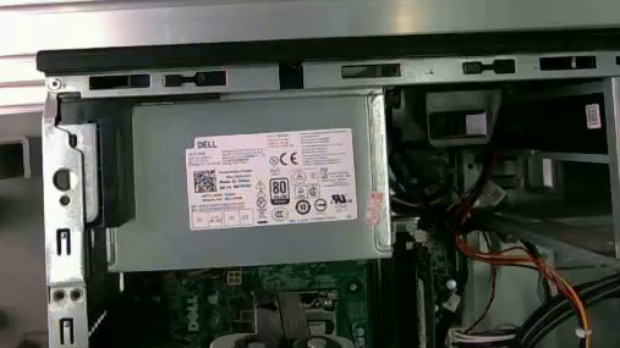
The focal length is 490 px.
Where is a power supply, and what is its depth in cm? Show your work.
Position in the image: (251, 183)
Opposite edges: (133, 186), (385, 173)
Span in the image = √((385 − 133)² + (186 − 173)²) = 252 px
Real span ≈ 11.6 cm
Depth = focal length × real span ÷ span in the image = 490 × 11.6 ÷ 252 = 22.6 cm
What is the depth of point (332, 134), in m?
0.224
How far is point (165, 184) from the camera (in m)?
0.222
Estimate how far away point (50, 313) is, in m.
0.204
